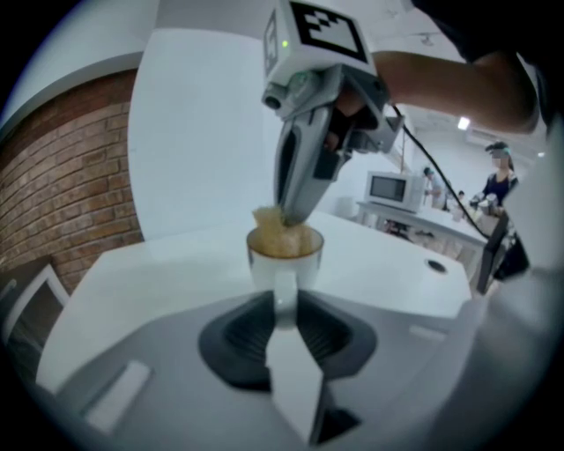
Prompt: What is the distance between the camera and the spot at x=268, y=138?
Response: 57.5 cm

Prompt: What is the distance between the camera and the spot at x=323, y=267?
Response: 23.2 cm

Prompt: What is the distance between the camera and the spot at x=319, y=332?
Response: 6.5 cm

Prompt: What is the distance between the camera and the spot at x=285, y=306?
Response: 9.8 cm

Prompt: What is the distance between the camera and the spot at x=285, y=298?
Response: 9.9 cm

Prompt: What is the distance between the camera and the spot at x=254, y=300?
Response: 9.0 cm

